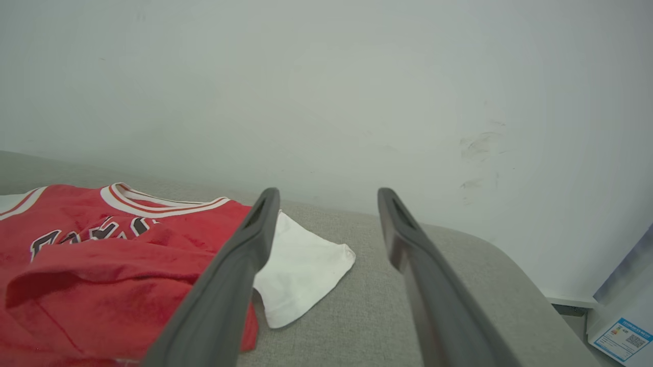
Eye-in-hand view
How far back from the lens is the surface at (258,258)?
1: 16.8 centimeters
2: 8.4 centimeters

2

How far back from the lens is the surface at (576,258)?
1: 99.6 centimeters
2: 64.4 centimeters
3: 154.0 centimeters

2

How far back from the lens is the surface at (523,31)?
1: 95.9 centimeters
2: 44.2 centimeters

2

How far back from the lens is the surface at (156,43)?
1: 49.5 centimeters
2: 16.4 centimeters
3: 23.7 centimeters
4: 34.3 centimeters

1

